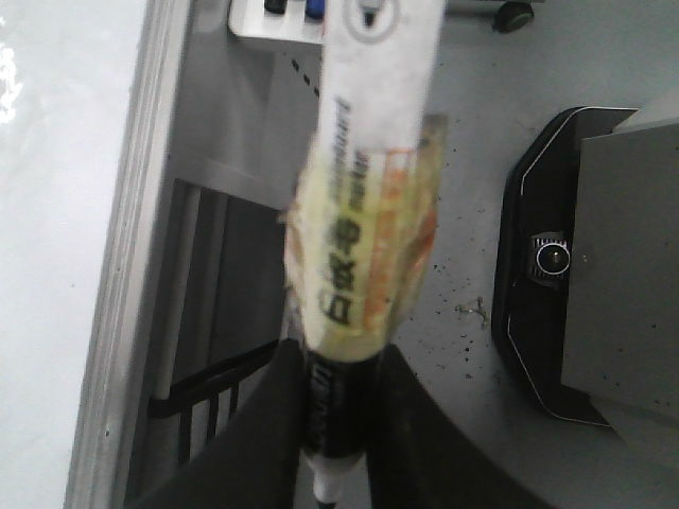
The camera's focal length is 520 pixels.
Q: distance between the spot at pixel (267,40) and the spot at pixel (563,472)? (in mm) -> About 922 millimeters.
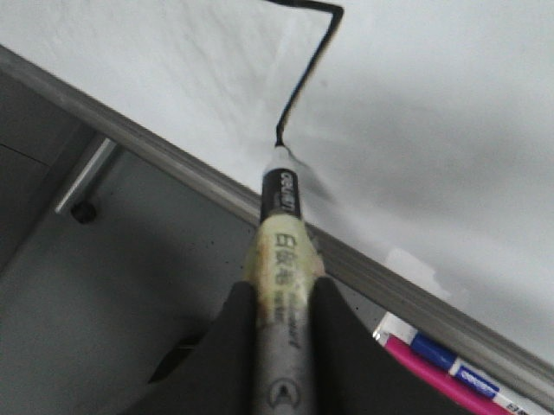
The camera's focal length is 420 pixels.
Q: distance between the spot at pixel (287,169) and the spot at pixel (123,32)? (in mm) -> About 114 millimeters.
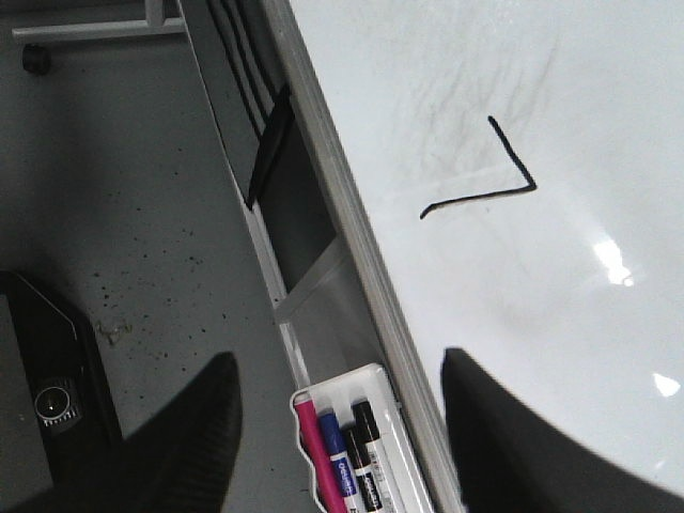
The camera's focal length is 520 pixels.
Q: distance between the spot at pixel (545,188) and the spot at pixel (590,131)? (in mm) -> About 33 millimeters.
